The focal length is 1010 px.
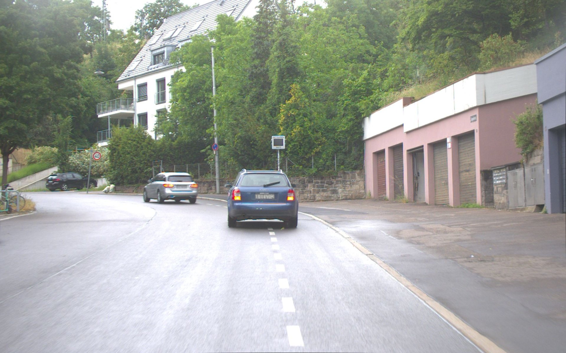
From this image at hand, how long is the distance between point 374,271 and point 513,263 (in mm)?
2122

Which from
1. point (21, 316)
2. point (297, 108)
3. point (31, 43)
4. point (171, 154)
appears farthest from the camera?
point (171, 154)

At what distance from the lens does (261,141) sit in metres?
52.8

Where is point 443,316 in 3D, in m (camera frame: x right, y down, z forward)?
(1.63, 1.43, 10.10)

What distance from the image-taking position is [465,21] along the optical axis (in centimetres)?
3782

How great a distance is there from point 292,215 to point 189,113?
143 ft

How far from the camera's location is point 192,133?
6991 cm

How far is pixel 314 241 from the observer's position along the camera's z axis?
19.8 meters

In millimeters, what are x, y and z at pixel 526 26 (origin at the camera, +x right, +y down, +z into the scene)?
(8988, -5333, 37070)

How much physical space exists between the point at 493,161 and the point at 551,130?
5722mm

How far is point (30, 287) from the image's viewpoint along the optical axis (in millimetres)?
12214

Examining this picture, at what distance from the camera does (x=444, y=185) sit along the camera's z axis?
124 feet

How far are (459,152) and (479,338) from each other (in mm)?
26774

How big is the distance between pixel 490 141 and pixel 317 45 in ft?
85.9

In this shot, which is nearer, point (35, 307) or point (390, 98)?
point (35, 307)

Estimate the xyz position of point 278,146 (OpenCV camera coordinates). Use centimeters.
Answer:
(-11, -133, 5065)

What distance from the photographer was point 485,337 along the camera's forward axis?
8659 mm

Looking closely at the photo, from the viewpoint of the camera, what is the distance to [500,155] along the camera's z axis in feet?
105

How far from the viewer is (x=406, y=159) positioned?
43135 millimetres

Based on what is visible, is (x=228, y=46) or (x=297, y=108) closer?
(x=297, y=108)

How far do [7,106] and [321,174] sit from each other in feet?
48.9

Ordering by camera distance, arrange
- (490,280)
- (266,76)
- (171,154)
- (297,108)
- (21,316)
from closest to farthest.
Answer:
(21,316), (490,280), (297,108), (266,76), (171,154)
